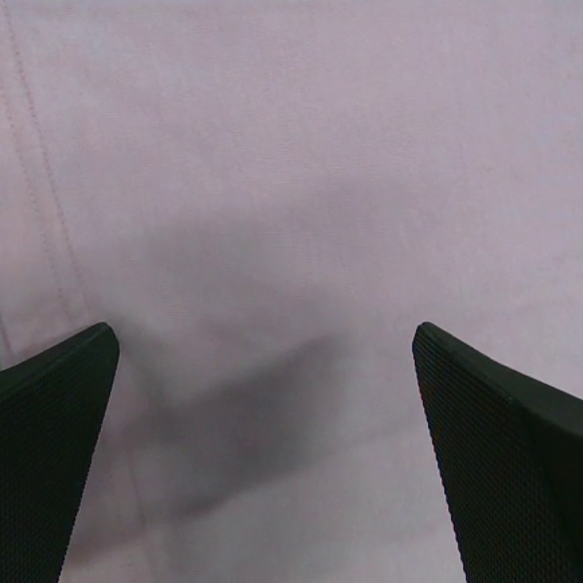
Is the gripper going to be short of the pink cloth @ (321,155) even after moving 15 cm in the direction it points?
no
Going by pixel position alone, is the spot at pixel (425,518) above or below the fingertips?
In the picture, the spot at pixel (425,518) is below the fingertips.
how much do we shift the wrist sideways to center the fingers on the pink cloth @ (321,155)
About 1.9 cm to the right, I think.
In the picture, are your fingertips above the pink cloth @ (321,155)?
No.
